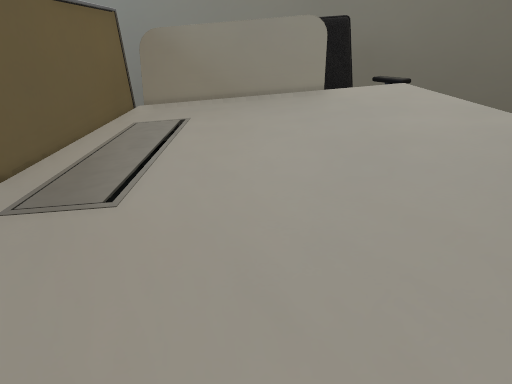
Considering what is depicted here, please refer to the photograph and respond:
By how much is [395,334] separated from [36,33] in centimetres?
73.2

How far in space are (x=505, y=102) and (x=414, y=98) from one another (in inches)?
86.28

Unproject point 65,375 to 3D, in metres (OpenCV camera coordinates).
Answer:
(-0.099, 0.095, 0.192)

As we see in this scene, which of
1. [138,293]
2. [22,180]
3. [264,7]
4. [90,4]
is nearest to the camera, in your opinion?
[138,293]

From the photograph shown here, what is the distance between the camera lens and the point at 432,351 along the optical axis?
0.187 metres

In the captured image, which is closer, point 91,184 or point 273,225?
point 273,225

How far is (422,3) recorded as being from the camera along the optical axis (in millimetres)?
2304

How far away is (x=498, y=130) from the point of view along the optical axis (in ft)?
1.791

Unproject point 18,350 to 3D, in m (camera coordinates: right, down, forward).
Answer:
(-0.135, 0.090, 0.211)

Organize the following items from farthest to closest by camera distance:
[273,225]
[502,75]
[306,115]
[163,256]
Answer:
1. [502,75]
2. [306,115]
3. [273,225]
4. [163,256]

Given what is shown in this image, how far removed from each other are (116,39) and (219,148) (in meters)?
0.647

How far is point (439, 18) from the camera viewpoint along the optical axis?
2336mm

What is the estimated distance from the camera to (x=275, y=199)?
380 millimetres

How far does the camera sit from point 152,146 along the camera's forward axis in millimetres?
627

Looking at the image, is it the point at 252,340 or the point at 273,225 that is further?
the point at 273,225

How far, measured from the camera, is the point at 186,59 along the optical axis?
1.075 metres

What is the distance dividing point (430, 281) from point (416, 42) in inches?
100.49

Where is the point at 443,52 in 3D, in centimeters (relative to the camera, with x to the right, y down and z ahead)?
(121.9, -90.7, 241.1)

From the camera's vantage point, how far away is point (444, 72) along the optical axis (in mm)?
2458

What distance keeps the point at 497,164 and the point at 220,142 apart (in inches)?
15.39

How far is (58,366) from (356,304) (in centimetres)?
17.0

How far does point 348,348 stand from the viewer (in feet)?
0.633

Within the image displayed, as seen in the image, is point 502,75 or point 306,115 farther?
point 502,75
